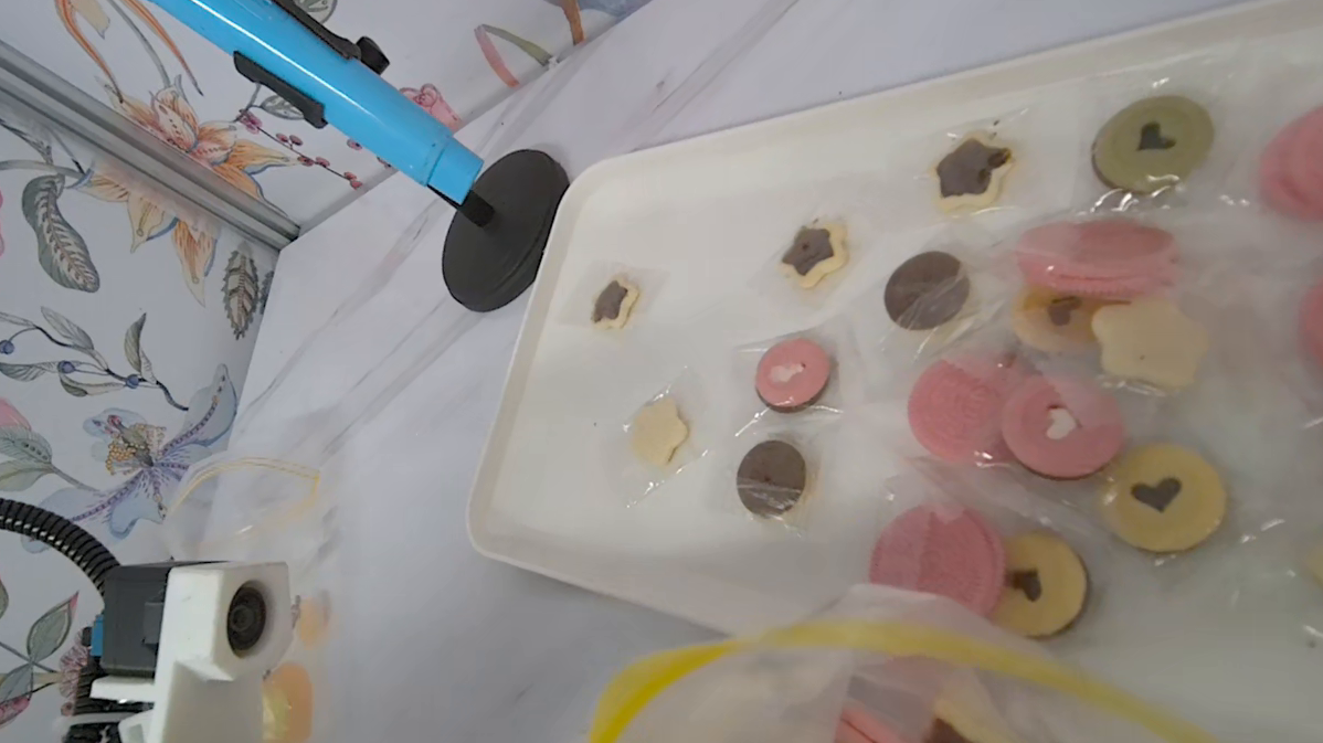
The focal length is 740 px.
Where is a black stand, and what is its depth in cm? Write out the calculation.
Pixel: (505, 216)
Edge pixels: (472, 310), (527, 150)
Span in the image = sqrt((527 - 472)**2 + (310 - 150)**2) = 169 px
Actual span ~ 11.0 cm
Distance = focal length * actual span / span in the image = 740 * 11.0 / 169 = 48.2 cm
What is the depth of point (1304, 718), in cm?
18.9
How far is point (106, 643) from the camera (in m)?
0.212
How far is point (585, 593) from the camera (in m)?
0.368
